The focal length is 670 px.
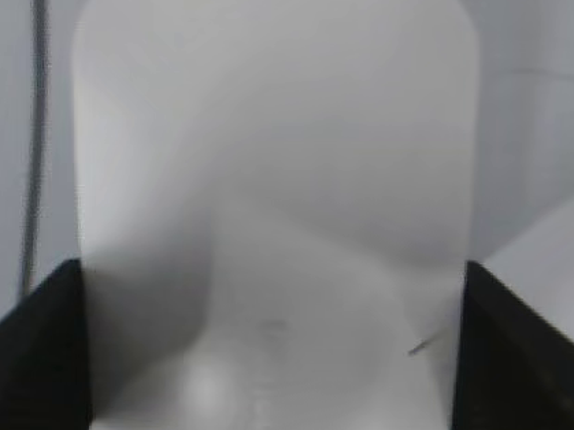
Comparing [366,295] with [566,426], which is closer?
[566,426]

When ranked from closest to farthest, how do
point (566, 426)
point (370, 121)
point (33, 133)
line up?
point (566, 426)
point (370, 121)
point (33, 133)

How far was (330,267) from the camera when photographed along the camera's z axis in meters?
0.105

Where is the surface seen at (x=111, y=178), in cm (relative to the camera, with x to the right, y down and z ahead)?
(-2.7, -0.6, 10.2)

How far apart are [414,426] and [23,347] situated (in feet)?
0.202

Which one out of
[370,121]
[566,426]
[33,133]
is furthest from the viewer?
[33,133]

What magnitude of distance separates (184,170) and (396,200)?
33mm

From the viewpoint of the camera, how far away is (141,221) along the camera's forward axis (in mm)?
104

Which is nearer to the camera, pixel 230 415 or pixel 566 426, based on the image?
pixel 566 426

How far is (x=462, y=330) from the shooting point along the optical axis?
0.108 metres

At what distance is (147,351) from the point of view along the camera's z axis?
0.358 ft

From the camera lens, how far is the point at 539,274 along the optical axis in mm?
143

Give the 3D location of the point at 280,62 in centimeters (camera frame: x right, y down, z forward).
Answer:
(-0.1, -2.3, 9.8)

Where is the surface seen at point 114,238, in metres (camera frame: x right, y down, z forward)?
(-0.027, 0.004, 0.105)

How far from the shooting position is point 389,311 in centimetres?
10.7

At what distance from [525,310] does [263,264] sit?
3.8 cm

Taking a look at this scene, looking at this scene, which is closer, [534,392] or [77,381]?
[534,392]

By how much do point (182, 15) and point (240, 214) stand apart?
0.031 meters

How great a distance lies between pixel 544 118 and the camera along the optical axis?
12.8 cm

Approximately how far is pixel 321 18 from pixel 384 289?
0.043 m

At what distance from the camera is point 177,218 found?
4.07 inches

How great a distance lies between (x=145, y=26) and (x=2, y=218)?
6.7cm

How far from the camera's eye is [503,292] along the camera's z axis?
0.103m
